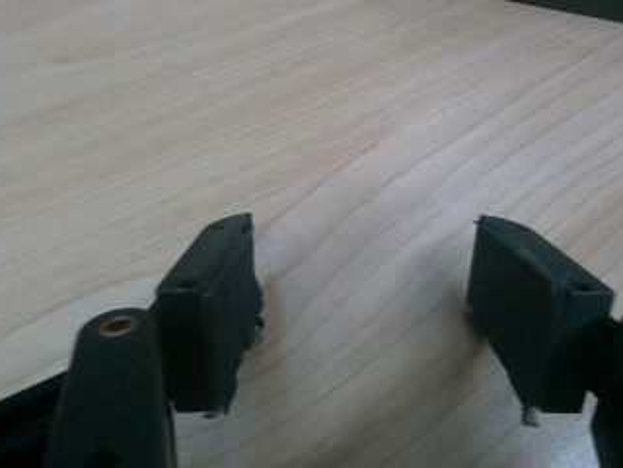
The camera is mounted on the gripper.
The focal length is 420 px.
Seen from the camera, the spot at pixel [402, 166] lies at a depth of 13 cm.
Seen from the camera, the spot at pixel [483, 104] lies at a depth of 14 cm.
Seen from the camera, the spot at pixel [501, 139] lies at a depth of 13 cm.
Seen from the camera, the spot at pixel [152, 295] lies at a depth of 11 cm.
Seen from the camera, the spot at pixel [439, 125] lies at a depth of 13 cm.
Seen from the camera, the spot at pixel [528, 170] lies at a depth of 12 cm.
